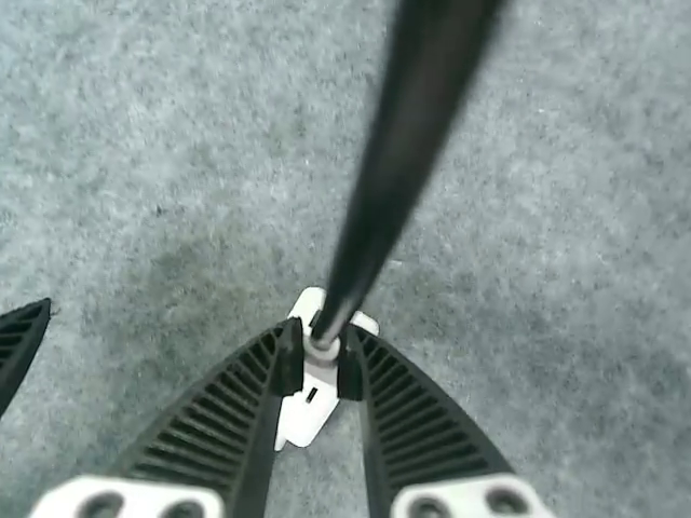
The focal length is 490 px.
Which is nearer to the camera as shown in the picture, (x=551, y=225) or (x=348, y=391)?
(x=348, y=391)

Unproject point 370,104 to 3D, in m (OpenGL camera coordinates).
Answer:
(0.013, 0.068, -0.223)

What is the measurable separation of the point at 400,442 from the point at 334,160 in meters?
0.15

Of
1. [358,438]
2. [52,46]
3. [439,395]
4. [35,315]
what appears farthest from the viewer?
[52,46]

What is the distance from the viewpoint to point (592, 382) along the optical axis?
0.18 meters

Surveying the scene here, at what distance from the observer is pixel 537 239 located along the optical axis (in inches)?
7.74

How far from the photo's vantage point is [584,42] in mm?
207

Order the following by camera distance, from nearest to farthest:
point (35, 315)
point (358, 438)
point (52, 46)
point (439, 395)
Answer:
1. point (439, 395)
2. point (35, 315)
3. point (358, 438)
4. point (52, 46)

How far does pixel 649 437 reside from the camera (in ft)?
0.56

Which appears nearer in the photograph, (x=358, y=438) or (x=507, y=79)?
(x=358, y=438)

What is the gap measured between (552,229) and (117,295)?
0.606ft

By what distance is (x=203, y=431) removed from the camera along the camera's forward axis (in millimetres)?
88

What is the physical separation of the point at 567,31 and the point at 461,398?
0.16 metres

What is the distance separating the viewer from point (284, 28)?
23.9cm

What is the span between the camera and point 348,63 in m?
0.23

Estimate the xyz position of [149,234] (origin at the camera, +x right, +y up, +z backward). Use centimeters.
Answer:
(-8.6, 0.9, -22.0)

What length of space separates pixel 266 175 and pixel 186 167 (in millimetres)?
38

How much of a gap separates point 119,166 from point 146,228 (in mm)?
35

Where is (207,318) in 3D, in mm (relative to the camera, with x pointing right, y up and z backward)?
(-56, -27, -206)

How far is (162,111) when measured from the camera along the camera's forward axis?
236 mm

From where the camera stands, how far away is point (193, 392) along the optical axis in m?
0.10

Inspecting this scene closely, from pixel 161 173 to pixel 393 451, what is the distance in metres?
0.18
